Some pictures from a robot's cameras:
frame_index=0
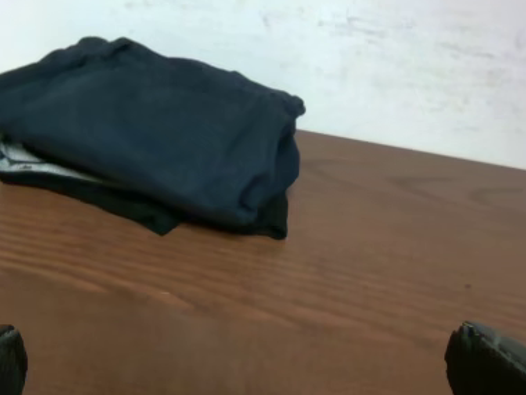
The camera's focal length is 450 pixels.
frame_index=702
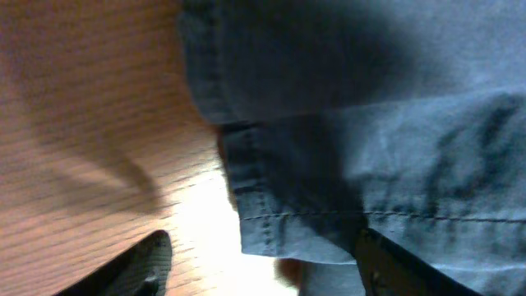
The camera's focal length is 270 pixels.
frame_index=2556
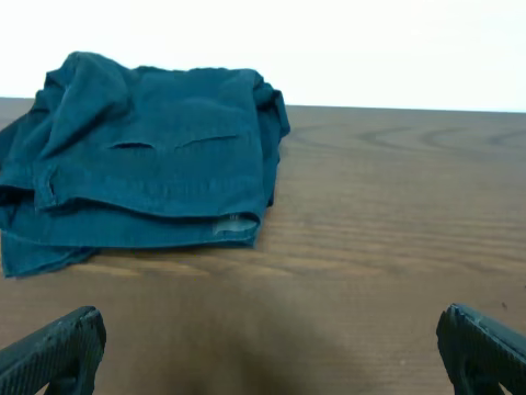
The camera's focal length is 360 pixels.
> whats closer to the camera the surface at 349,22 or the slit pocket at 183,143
The slit pocket at 183,143
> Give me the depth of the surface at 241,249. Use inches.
About 13.4 in
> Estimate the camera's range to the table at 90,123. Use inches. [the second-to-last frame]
About 3.6 in
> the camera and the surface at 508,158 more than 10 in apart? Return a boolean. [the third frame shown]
True
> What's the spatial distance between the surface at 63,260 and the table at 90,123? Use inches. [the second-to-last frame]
About 2.3 in
